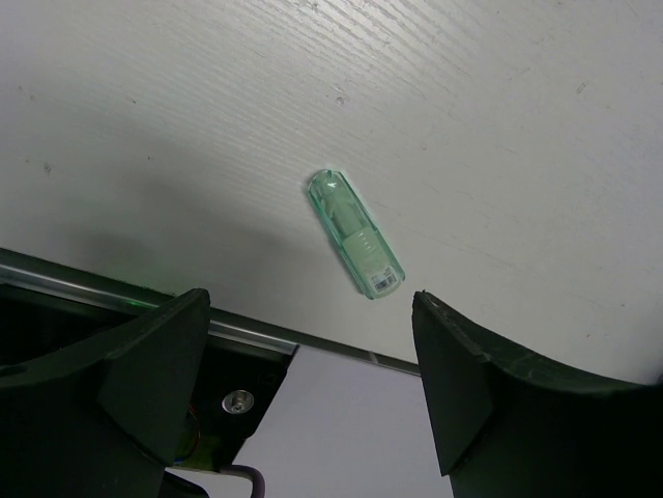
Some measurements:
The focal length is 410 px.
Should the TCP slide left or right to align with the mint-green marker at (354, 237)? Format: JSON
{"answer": "right"}
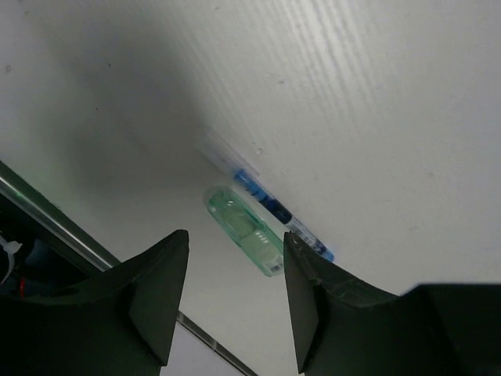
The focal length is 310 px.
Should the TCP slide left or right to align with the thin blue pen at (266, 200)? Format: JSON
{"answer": "right"}
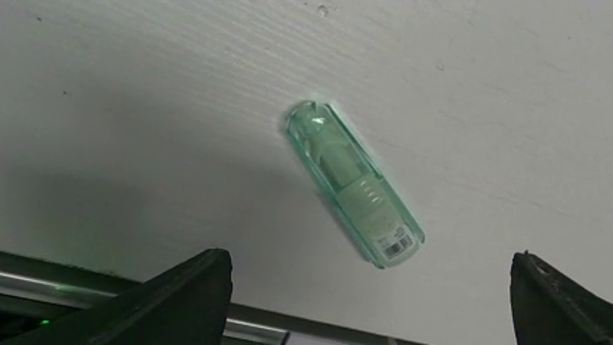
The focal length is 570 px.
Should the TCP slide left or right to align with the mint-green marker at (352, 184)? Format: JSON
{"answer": "left"}
